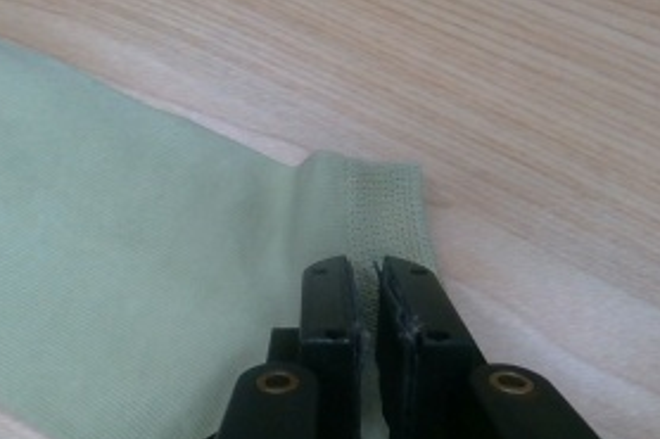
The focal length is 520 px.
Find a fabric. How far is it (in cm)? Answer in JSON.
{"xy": [62, 245], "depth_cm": 9.7}
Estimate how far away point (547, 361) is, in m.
0.115
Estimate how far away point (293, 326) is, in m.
0.094
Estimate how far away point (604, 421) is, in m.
0.111
